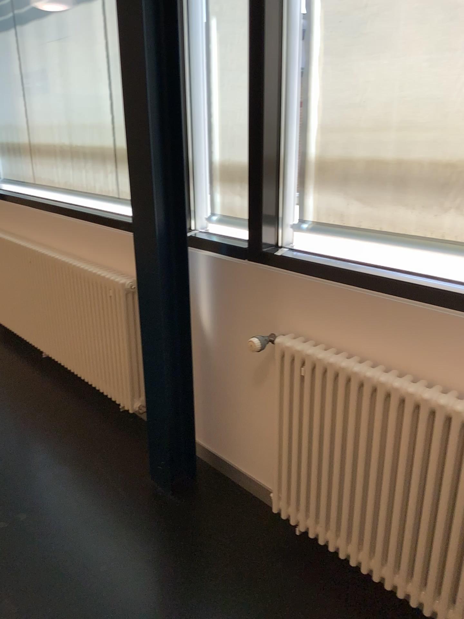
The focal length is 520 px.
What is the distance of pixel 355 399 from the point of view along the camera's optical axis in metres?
1.67

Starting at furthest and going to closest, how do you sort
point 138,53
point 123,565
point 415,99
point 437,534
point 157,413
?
point 157,413 > point 123,565 > point 138,53 > point 415,99 > point 437,534

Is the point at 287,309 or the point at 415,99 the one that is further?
the point at 287,309

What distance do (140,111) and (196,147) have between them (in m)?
0.24

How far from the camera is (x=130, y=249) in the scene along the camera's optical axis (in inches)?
109

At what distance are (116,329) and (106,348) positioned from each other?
0.21m

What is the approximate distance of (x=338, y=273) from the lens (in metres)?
1.77

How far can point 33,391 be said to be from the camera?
326 cm

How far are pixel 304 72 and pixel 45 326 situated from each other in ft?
8.68

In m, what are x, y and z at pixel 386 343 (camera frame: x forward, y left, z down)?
(1.65, -0.50, 0.13)

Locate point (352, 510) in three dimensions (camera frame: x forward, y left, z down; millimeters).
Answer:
(1780, -420, 716)

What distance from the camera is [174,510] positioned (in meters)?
2.23

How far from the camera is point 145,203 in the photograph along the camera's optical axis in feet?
6.54

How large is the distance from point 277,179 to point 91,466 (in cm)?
164

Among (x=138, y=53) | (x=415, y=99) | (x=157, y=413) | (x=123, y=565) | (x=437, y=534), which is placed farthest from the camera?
(x=157, y=413)

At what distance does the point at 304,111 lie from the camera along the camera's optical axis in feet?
6.03

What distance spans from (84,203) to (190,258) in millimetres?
1358

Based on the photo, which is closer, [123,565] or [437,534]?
[437,534]

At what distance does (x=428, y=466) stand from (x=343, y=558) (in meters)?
0.62

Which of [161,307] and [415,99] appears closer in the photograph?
[415,99]

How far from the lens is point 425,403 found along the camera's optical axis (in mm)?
1474

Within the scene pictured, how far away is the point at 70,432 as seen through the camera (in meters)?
2.80

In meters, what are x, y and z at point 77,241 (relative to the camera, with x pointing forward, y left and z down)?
(3.21, 0.96, -0.38)
